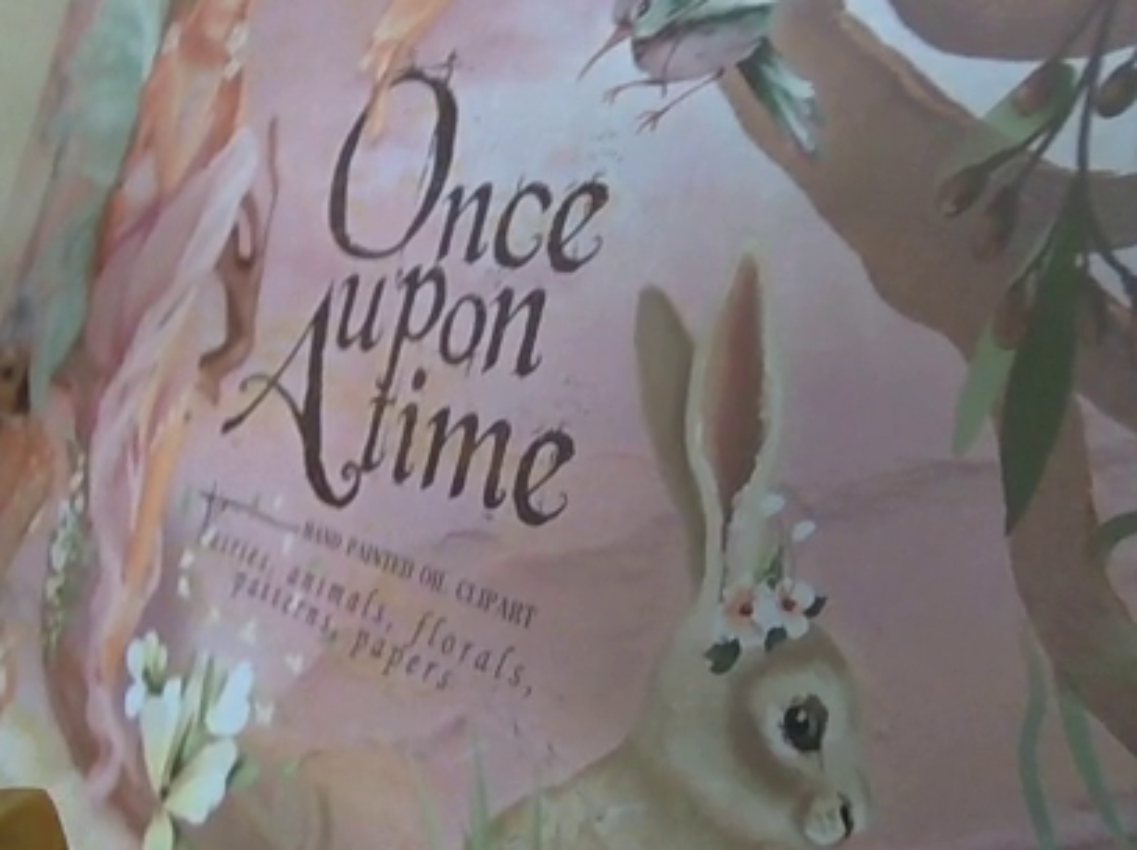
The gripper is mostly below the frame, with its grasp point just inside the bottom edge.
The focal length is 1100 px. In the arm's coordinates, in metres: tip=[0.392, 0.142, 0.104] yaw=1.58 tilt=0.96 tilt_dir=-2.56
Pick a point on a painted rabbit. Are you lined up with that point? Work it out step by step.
Painted rabbit: pixel (740, 759)
Spot straight below the gripper: (657, 840)
Error right in the image ≈ 0.009 m
Error up in the image ≈ 0.007 m
Image right, in the arm's axes = (cos(yaw), sin(yaw)) = (cos(1.58), sin(1.58)) = (-0.009, 1.000)
Image up, in the arm's axes = (-sin(yaw), cos(yaw)) = (-1.000, -0.009)
Move = error right × image right + error up × image up = 0.009 × (-0.009, 1.000) + 0.007 × (-1.000, -0.009) = (-0.007, 0.009) m
Target = tip + move = (0.392, 0.142) + (-0.007, 0.009) = (0.385, 0.151) m
Length of the move = √((-0.007)² + 0.009²) = 0.011 m
Lined up (within 0.02 m)? 0.011 < 0.02, so yes
